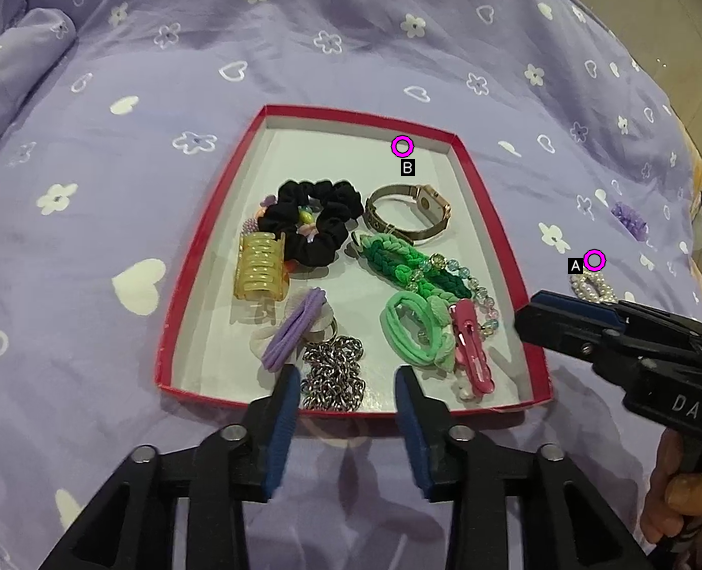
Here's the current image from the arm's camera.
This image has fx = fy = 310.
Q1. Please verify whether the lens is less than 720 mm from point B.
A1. Yes.

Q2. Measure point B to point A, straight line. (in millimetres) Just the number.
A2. 258

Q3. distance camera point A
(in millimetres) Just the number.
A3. 282

